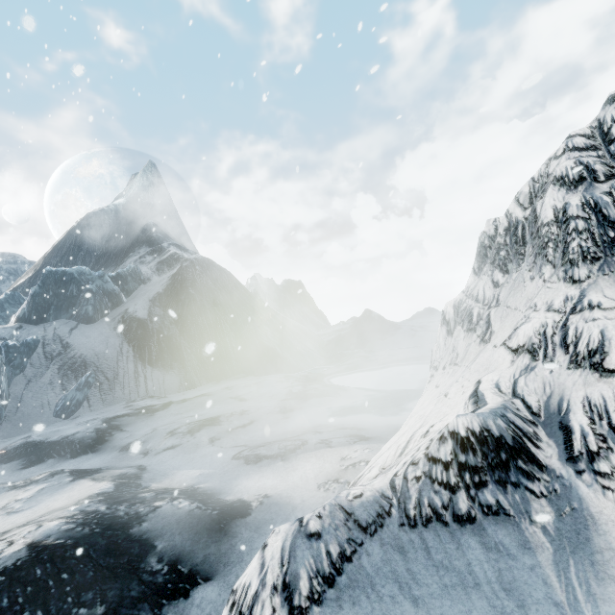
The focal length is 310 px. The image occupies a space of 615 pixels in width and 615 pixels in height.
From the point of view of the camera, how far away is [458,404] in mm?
2822

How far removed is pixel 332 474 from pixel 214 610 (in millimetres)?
2363

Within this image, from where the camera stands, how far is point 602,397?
81.8 inches

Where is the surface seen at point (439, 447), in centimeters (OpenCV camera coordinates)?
(92, 97, 214)

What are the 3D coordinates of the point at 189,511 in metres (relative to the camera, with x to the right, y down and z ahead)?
(-1.46, 2.54, 3.82)

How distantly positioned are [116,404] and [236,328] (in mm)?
9060

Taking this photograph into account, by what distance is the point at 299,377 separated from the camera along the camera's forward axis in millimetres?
15758

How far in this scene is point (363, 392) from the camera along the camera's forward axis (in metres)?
11.2

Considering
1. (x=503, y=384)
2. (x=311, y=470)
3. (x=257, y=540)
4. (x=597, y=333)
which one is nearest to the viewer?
(x=597, y=333)

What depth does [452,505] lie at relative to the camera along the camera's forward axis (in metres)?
1.91

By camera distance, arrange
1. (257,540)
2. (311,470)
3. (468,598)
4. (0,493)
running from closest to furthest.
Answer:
(468,598)
(257,540)
(311,470)
(0,493)

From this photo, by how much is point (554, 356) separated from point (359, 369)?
15091mm

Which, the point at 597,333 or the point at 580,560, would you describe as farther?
the point at 597,333

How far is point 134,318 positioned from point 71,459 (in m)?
14.1

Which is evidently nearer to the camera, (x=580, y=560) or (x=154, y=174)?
(x=580, y=560)

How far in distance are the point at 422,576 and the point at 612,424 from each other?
1532 mm

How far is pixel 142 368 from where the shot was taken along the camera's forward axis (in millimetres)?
17953

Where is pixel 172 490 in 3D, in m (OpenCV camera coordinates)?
(-2.09, 2.84, 4.77)

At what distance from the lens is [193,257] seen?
26.3 meters

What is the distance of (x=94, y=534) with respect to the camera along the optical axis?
3266 mm

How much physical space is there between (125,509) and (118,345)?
17.7 metres

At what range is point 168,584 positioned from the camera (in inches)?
110

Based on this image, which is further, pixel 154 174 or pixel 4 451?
pixel 154 174
